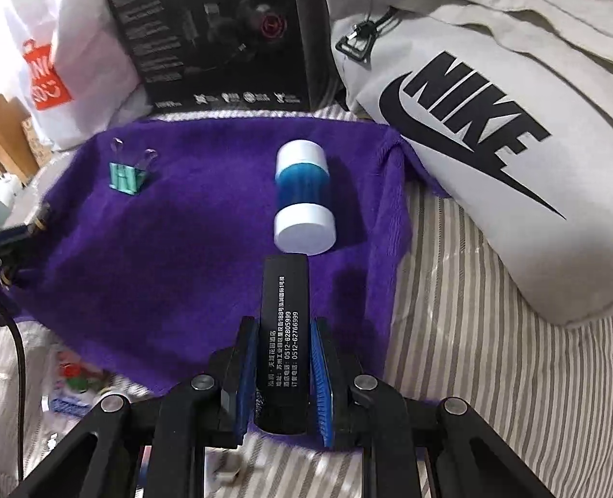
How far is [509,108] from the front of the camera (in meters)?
0.113

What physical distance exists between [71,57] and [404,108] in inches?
13.43

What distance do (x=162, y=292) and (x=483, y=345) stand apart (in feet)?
0.692

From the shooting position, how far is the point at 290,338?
4.51 inches

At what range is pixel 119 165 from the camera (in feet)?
0.761

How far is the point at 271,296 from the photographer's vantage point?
4.89 inches

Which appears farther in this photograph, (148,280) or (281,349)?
(148,280)

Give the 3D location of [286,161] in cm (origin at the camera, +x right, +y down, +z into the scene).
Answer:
(-1.2, -5.8, 19.1)

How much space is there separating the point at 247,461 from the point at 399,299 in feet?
0.424

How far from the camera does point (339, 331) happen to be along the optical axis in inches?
6.26

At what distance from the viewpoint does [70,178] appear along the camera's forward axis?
0.784 feet

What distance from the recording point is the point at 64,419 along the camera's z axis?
0.119 metres

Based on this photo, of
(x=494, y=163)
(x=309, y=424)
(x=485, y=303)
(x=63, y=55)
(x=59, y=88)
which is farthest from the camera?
(x=59, y=88)

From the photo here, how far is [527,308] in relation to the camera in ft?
0.515

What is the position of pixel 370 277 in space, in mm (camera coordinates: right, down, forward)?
(34, 15, 155)

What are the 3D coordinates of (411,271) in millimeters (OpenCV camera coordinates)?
(67, 14, 182)

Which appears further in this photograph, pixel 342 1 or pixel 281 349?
pixel 342 1

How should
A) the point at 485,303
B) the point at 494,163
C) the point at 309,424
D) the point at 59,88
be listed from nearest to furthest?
the point at 309,424, the point at 494,163, the point at 485,303, the point at 59,88

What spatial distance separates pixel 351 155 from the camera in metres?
0.211

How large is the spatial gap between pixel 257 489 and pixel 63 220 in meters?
0.297

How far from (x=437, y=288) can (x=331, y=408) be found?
0.129 metres

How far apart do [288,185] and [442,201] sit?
0.118 metres
